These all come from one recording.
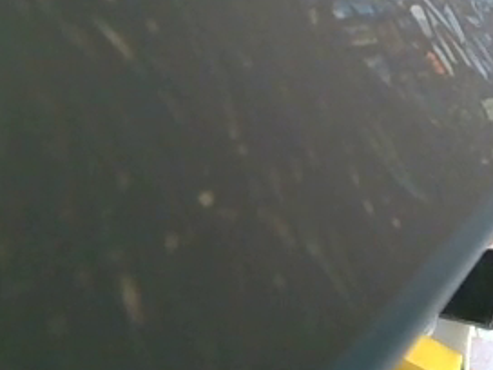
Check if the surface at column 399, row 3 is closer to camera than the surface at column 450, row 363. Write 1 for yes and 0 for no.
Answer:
1
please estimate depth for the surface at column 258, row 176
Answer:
About 58 mm.
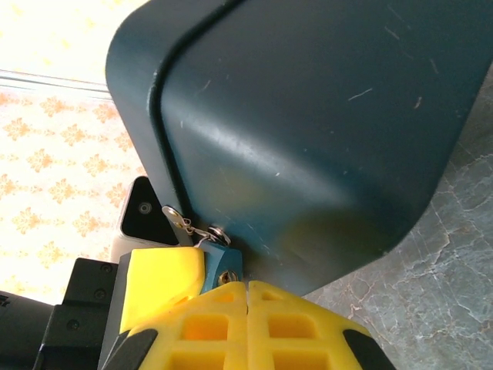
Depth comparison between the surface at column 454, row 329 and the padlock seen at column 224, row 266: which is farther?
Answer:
The surface at column 454, row 329 is further.
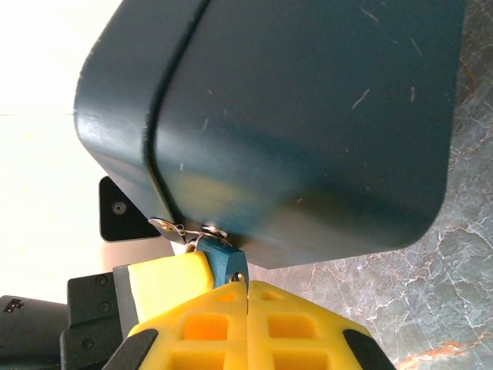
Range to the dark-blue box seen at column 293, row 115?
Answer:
Roughly 54 mm from the viewpoint.
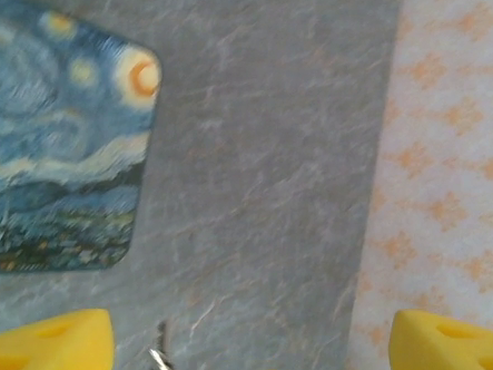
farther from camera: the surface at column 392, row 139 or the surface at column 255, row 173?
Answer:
Probably the surface at column 392, row 139.
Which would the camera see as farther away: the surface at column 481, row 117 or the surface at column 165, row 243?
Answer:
The surface at column 481, row 117 sits farther back.
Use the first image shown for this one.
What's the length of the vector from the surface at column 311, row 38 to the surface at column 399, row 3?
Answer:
Straight line: 21 mm.
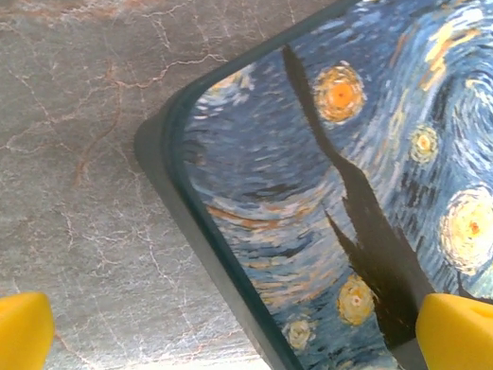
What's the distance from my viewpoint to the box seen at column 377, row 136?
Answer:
About 88 mm.
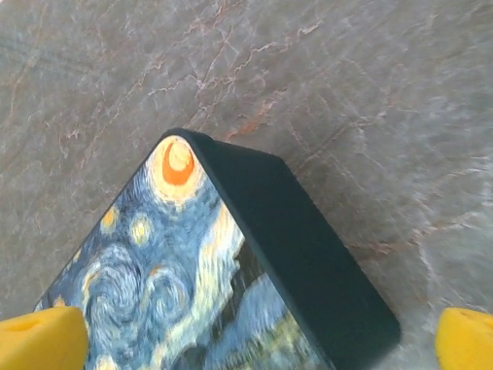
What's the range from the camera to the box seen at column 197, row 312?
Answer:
I'd say 151 mm.
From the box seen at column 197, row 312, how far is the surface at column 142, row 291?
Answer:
My estimate is 35 mm.
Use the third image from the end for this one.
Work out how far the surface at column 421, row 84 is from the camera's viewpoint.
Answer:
Somewhere near 684 mm.
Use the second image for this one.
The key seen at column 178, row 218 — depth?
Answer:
Around 128 mm.
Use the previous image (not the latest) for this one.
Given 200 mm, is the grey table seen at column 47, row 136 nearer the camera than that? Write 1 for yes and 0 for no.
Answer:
1
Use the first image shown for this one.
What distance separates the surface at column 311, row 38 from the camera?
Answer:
67 mm.
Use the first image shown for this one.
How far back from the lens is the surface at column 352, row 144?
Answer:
67 mm from the camera.
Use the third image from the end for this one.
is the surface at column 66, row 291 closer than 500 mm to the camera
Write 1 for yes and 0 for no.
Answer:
1
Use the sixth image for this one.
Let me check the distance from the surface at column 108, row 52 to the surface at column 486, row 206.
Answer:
It's about 319 mm.
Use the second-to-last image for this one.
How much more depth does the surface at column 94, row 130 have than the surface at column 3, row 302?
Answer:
47 mm farther.
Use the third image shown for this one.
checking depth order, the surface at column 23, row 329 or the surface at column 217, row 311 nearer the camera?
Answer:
The surface at column 217, row 311 is closer to the camera.
